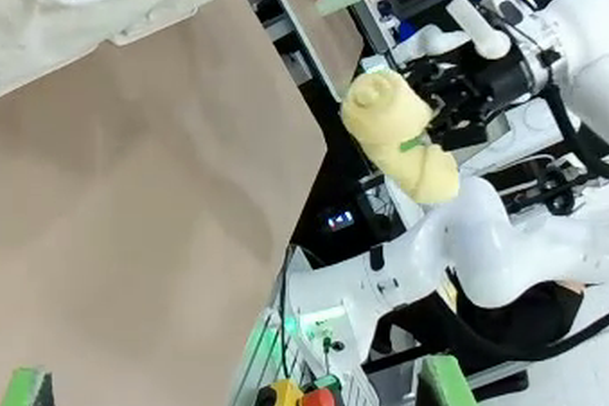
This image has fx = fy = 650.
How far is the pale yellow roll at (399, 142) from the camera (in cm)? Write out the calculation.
Actual size ≈ 8.6 cm
Opposite edges: (375, 164), (432, 114)
Apparent size = √((432 - 375)² + (164 - 114)²) = 76 px
Distance = focal length · actual size / apparent size = 650 · 8.6 / 76 = 73.6 cm
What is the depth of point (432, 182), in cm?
74.0
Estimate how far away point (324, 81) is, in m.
2.119
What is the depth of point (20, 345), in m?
0.382
